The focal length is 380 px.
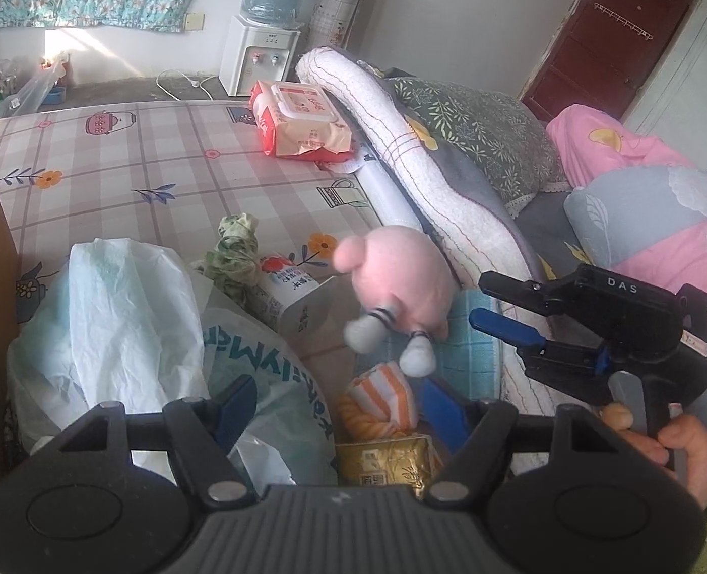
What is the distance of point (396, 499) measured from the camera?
57 mm

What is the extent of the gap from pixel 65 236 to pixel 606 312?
450mm

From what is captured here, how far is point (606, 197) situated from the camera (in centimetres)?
48.7

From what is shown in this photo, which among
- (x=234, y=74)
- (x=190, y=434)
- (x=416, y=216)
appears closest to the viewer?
(x=190, y=434)

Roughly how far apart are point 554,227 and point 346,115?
15.17 inches

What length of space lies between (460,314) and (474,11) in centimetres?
229.2

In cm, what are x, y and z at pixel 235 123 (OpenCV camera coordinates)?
(-17.1, -24.2, 49.7)

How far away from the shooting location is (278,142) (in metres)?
0.43

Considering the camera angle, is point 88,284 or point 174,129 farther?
point 174,129

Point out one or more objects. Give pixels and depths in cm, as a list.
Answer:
- orange-striped soft toy (381, 397): 25.9 cm
- white blanket (416, 162): 43.6 cm
- folded teal towel (474, 354): 34.3 cm
- white bottle (291, 303): 26.3 cm
- pink plush toy (401, 281): 28.0 cm
- gold packet (386, 459): 22.7 cm

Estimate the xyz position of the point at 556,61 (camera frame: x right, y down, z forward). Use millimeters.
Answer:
(1513, -1676, 2122)

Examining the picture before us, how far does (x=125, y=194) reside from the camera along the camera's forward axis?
347mm

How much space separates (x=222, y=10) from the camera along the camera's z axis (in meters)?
1.32

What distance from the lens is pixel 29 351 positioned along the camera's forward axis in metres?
0.16

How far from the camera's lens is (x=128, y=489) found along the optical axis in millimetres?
53

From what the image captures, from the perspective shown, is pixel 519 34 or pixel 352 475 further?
pixel 519 34

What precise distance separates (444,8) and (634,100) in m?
1.38

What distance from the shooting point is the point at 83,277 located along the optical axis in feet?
0.56
